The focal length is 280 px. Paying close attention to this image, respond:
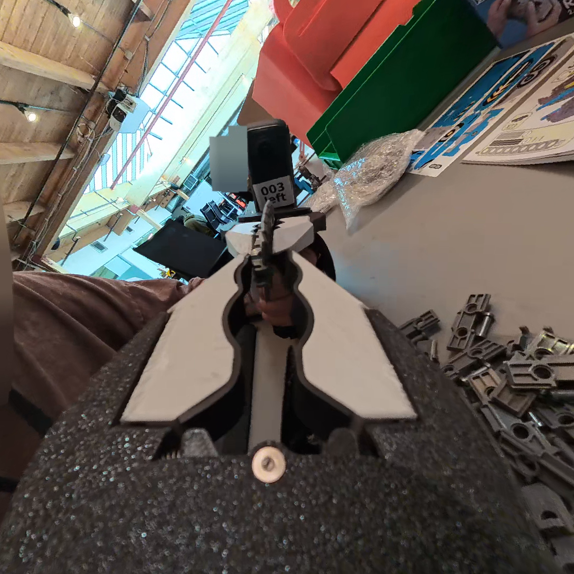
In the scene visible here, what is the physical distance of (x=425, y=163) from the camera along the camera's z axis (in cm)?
33.5

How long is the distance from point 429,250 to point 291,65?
54.8cm

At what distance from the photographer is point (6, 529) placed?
4.5 centimetres

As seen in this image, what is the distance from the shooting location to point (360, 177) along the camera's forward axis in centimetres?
35.4

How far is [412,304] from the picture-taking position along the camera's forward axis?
0.698 feet

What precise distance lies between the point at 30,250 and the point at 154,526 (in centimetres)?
645.4

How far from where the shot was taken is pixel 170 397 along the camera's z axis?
0.07 metres

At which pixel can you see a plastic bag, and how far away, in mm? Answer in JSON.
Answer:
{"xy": [369, 172], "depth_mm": 345}

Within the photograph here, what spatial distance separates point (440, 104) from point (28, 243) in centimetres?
643.4

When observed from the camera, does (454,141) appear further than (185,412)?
Yes

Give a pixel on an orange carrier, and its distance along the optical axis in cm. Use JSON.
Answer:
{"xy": [329, 19], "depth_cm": 52.4}

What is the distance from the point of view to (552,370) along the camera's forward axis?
0.12 metres

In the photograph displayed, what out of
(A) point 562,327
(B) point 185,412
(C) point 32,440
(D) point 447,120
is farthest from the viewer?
(D) point 447,120

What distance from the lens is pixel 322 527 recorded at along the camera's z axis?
0.147ft

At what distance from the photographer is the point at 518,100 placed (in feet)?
0.90

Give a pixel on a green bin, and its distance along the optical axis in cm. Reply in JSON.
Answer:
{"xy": [402, 84], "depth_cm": 39.9}

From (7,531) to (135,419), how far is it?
0.93 inches

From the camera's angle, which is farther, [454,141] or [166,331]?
[454,141]

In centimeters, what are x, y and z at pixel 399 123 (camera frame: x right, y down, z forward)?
(16.3, -24.0, 42.4)

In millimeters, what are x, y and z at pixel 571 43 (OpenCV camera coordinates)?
(255, -220, 268)
